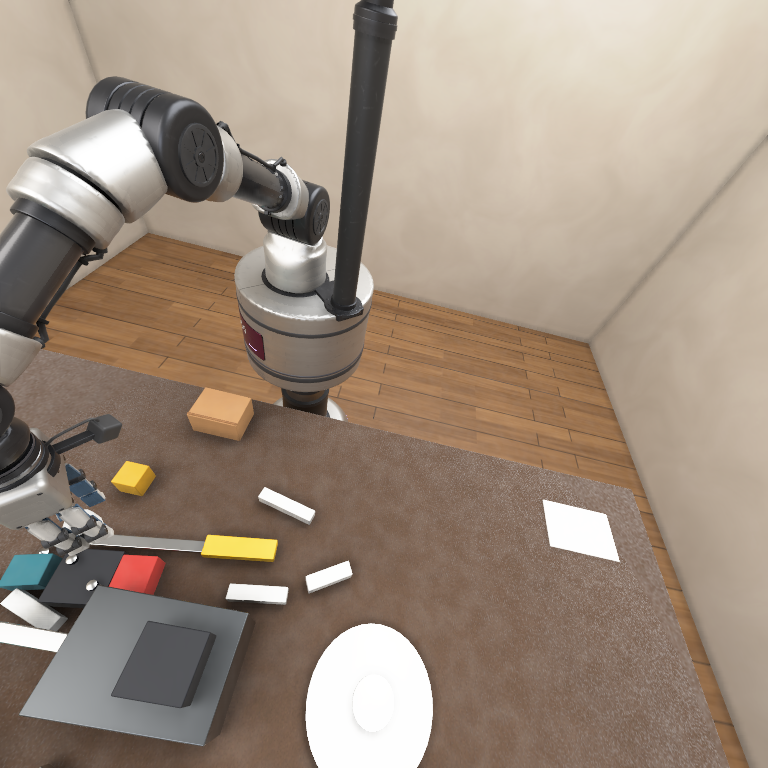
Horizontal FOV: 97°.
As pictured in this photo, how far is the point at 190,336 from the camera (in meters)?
2.039

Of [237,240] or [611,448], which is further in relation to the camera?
[237,240]

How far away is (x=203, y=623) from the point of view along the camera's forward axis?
52.9 cm

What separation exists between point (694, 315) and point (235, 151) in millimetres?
2373

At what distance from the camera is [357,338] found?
35.23 inches

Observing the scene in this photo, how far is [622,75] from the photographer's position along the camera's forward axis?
1.628 meters

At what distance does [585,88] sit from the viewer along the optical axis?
1.680 metres

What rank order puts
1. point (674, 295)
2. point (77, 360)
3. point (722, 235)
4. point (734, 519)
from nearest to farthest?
point (77, 360), point (734, 519), point (722, 235), point (674, 295)

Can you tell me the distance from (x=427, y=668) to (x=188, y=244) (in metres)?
3.032

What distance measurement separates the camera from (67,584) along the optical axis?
22.99 inches

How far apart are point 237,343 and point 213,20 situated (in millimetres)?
1622

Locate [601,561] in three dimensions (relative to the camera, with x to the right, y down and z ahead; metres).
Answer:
(0.534, 0.436, 0.834)

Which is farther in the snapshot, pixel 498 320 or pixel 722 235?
pixel 498 320

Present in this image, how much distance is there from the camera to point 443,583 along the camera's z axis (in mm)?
738

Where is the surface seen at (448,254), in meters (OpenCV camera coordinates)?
(0.456, -0.915, 2.402)

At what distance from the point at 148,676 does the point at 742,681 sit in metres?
2.010

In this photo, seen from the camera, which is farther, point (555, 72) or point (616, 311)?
point (616, 311)

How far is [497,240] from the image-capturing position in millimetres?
2279

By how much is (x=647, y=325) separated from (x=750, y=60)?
126.4cm

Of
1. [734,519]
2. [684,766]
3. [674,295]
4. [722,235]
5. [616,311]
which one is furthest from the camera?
[616,311]

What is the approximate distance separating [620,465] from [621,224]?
146.7 cm

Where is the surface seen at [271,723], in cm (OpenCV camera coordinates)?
(-18.4, 55.6, 55.6)

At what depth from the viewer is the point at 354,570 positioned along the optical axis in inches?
28.47
